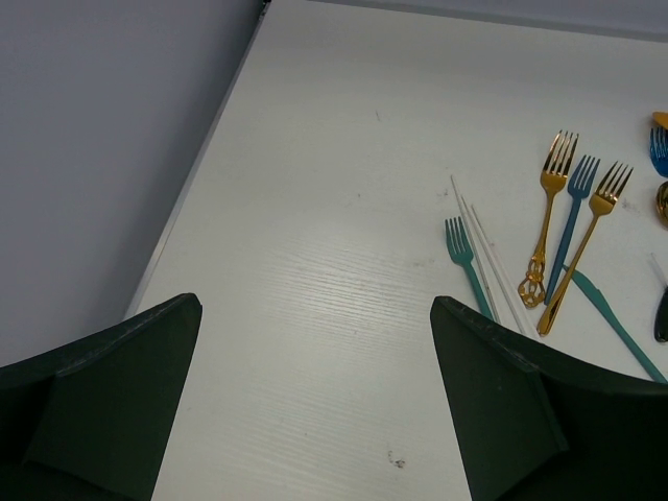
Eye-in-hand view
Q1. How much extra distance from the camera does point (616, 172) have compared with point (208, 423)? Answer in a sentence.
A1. Point (616, 172) is more remote from the camera than point (208, 423) by 72 millimetres.

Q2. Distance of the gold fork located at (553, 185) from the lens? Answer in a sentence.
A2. From where the picture was taken, the gold fork located at (553, 185) is about 440 millimetres away.

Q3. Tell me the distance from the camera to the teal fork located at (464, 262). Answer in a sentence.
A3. The photo places the teal fork located at (464, 262) at a depth of 413 millimetres.

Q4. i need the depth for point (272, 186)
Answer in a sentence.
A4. From where the picture was taken, point (272, 186) is about 465 millimetres away.

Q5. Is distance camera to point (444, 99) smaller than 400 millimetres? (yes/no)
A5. no

